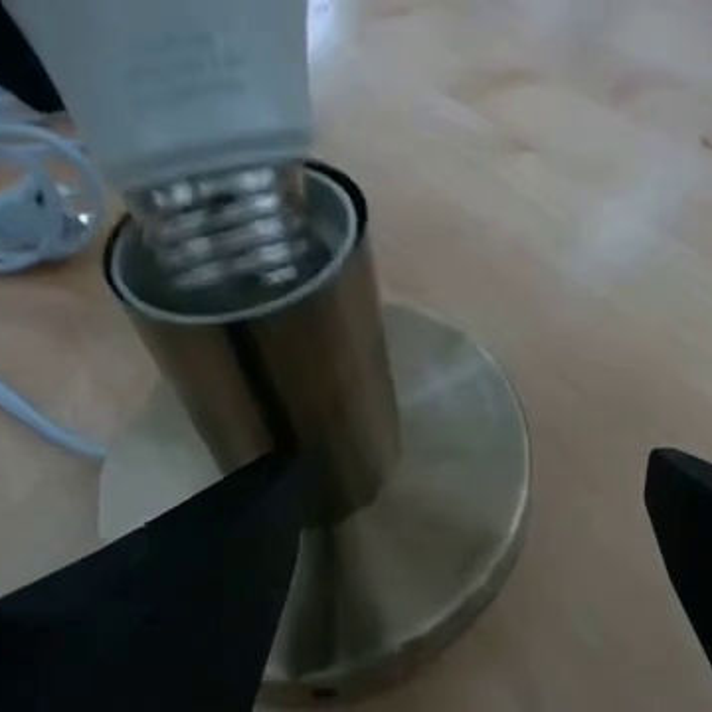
### Counting pixel columns from the left edge, does the bulb come before the middle column?
Yes.

### Which half of the photo, left or right, would you crop off to keep the bulb?
Right.

